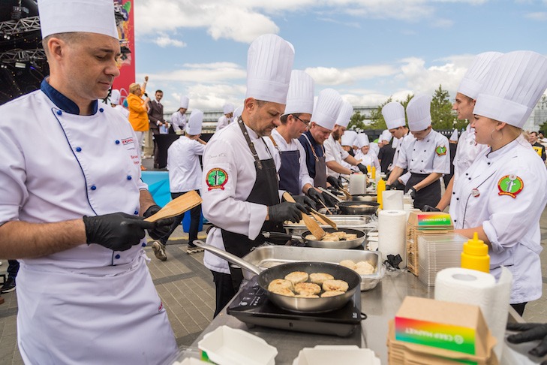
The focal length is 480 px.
[request] How wide is the black latex glove located at (115,230) from the gripper's point of view? Use a full sentence.
[reply] Measured across, the black latex glove located at (115,230) comes to 0.10 metres.
[request] Longest visible extent of the frying pan located at (291,268)? Use a full sentence.
[reply] Judging from the image, the frying pan located at (291,268) is about 0.46 metres long.
[request] How much does the white chef hat located at (269,68) measure along its longest side? Use a full sentence.
[reply] The real-world length of the white chef hat located at (269,68) comes to approximately 0.29 metres.
[request] Tell me how wide the white chef hat located at (269,68) is. Use a full sentence.
[reply] The estimated width of the white chef hat located at (269,68) is 0.19 metres.
[request] farther from camera: the frying pan located at (291,268) or the white chef hat located at (269,68)? Use a full sentence.
[reply] Ranking the frying pan located at (291,268) and the white chef hat located at (269,68) by depth, the farther comes out as the white chef hat.
[request] The frying pan located at (291,268) is how far from the black latex glove located at (115,230)? Use a full sentence.
[reply] The frying pan located at (291,268) lies at a distance from the black latex glove located at (115,230) of about 0.51 metres.
